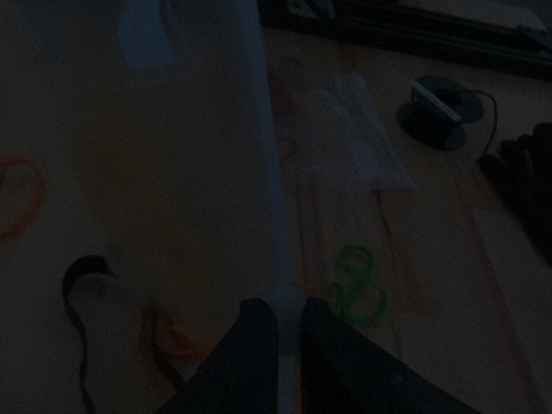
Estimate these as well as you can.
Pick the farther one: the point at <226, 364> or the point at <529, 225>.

point at <529, 225>

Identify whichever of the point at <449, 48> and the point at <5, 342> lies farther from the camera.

point at <449, 48>

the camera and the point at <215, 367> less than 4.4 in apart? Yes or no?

Yes.

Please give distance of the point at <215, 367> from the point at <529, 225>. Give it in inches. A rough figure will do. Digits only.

17

